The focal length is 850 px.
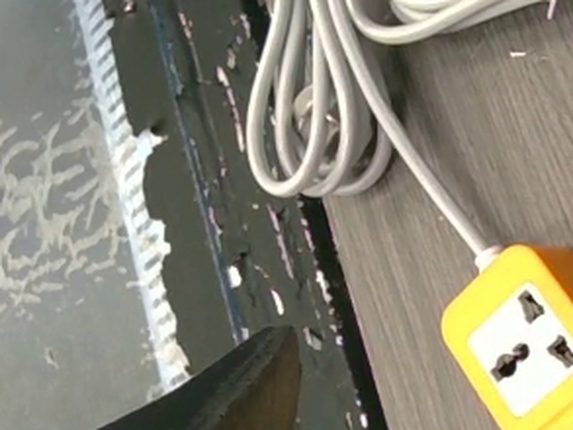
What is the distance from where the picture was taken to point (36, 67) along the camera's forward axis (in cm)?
58.2

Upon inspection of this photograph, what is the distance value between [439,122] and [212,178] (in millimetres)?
143

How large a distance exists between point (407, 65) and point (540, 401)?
16.0cm

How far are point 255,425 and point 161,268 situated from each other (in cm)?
35.1

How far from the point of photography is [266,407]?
128 millimetres

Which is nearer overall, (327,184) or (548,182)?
(548,182)

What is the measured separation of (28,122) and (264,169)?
27.8 cm

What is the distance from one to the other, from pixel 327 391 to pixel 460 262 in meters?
0.09

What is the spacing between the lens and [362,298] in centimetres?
36.7

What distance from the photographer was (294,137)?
14.37 inches

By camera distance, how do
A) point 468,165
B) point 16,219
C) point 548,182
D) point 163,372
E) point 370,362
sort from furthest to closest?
point 16,219 > point 163,372 > point 370,362 > point 468,165 > point 548,182

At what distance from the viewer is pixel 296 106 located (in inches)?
14.16

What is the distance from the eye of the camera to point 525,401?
0.27 metres

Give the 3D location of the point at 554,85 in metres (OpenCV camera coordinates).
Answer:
(0.100, -0.049, 0.305)

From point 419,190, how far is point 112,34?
0.25 m

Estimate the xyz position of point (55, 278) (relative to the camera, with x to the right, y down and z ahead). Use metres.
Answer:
(-0.135, 0.039, 0.545)

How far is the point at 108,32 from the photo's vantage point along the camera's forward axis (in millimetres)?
524

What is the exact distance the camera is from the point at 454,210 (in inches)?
12.33

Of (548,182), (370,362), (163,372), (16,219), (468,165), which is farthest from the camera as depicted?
(16,219)

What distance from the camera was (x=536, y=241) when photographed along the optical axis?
1.001ft

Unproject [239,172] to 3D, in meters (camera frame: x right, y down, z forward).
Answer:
(-0.021, -0.021, 0.433)

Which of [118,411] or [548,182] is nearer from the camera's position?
[548,182]
